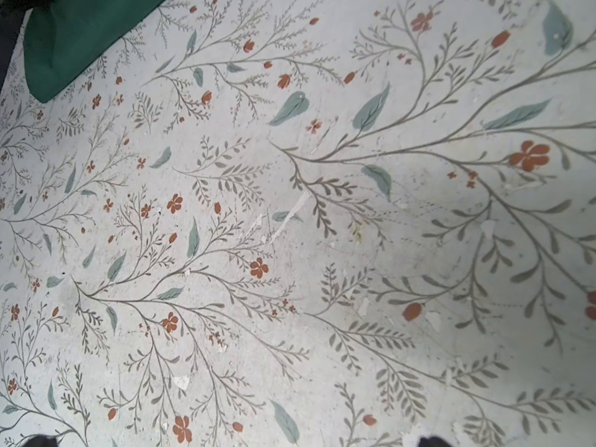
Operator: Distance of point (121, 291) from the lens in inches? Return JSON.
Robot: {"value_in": 12}
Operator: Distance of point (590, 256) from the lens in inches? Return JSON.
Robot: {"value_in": 8}
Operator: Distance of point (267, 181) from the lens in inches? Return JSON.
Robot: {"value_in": 11}
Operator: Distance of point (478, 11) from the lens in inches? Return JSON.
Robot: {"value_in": 10}
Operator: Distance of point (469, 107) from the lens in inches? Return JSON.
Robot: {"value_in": 9}
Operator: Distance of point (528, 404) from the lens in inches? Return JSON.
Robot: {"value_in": 7}
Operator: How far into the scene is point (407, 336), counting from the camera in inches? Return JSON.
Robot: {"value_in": 8}
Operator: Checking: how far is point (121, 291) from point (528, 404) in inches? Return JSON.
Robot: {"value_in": 12}
